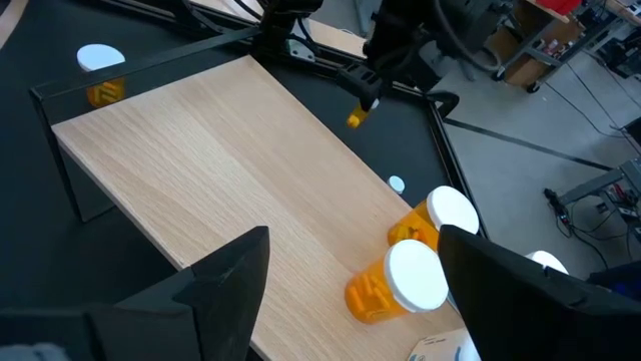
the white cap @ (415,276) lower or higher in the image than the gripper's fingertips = Lower.
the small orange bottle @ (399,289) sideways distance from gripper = Right: 3.5 centimetres.
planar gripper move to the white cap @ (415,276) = Right: 4.7 centimetres, then down: 6.8 centimetres.
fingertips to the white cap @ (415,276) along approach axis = 7.1 centimetres.
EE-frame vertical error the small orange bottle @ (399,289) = Down: 7.0 centimetres.
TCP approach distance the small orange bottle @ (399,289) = 6.1 centimetres.
